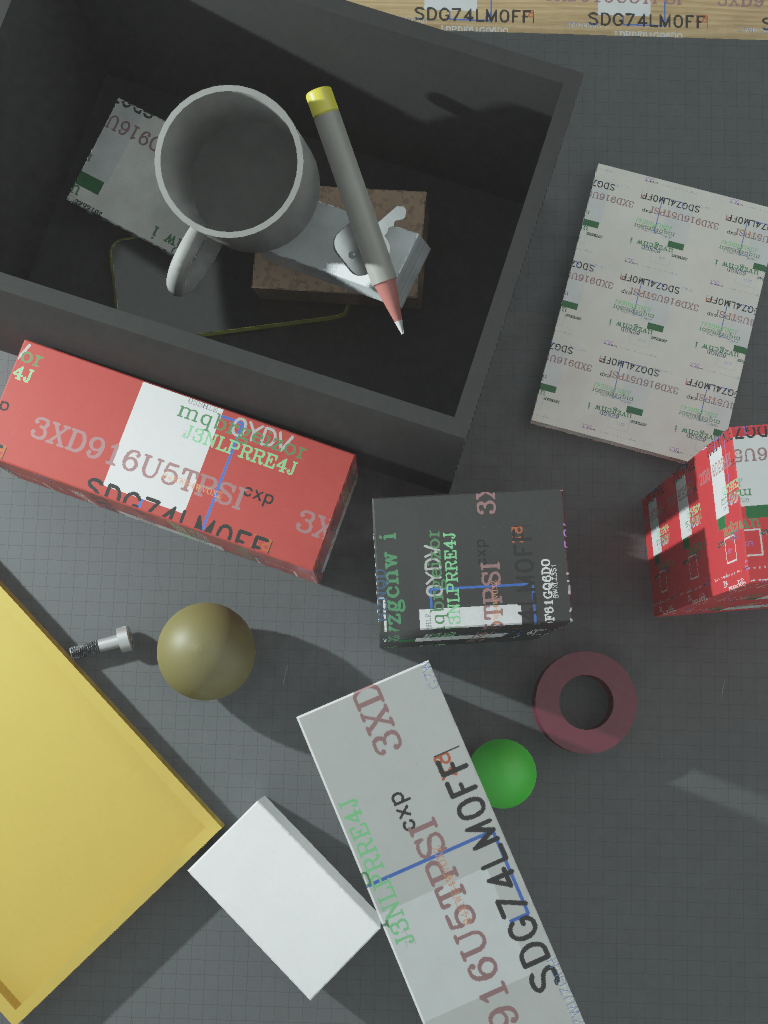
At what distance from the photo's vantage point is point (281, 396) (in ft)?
2.310

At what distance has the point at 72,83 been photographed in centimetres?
81.4

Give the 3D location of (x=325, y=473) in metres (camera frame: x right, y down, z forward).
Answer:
(-0.033, -0.021, 0.755)

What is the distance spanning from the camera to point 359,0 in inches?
65.92

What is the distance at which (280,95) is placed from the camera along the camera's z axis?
81.3cm

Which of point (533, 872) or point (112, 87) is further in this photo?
point (112, 87)

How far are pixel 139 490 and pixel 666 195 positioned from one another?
0.377m

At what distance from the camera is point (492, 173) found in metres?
0.824

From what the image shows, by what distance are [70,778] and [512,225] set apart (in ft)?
1.423

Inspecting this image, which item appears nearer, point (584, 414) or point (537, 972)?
point (537, 972)

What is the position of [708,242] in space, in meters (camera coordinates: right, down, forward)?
(0.203, -0.168, 0.844)

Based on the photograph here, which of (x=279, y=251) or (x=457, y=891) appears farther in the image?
(x=279, y=251)

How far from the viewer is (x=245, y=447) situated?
75.7 cm

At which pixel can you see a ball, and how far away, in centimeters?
(206,651), 75.8 centimeters

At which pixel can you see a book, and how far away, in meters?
[654,316], 0.837 meters

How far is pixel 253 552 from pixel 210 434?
7.1 cm

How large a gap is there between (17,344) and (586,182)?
36.8 cm

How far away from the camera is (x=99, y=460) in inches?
29.75

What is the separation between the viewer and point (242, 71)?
2.615 feet
